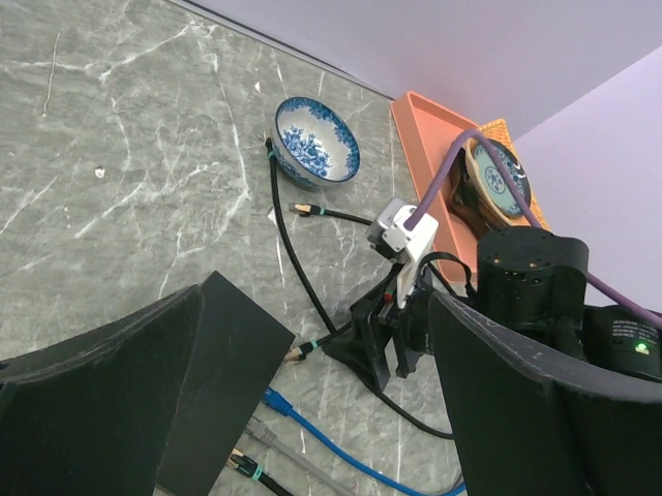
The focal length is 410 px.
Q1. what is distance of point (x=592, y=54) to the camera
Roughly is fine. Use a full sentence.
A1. Point (x=592, y=54) is at a depth of 71 centimetres.

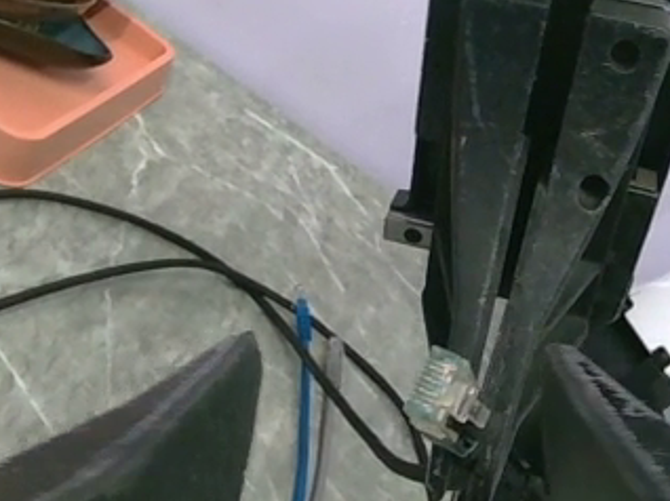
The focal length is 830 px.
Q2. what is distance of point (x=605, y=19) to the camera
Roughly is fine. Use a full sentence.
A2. Point (x=605, y=19) is at a depth of 18 centimetres.

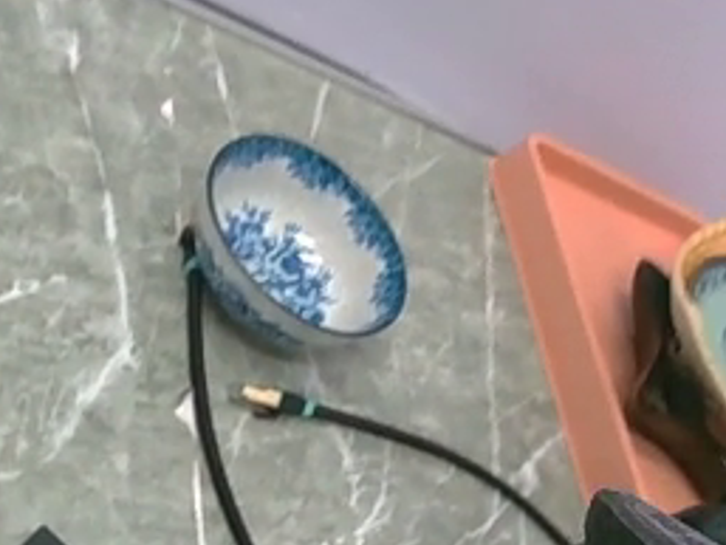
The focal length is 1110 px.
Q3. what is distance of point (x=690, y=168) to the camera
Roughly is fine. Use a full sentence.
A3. Point (x=690, y=168) is at a depth of 90 centimetres.

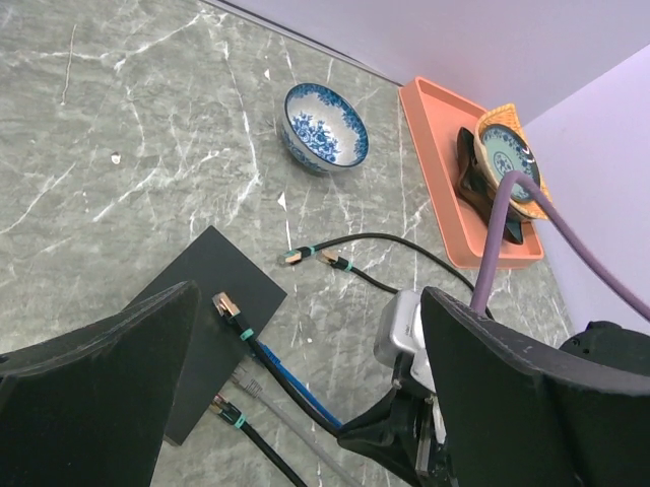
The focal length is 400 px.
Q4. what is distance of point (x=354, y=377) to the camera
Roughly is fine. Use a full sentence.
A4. Point (x=354, y=377) is at a depth of 42 centimetres.

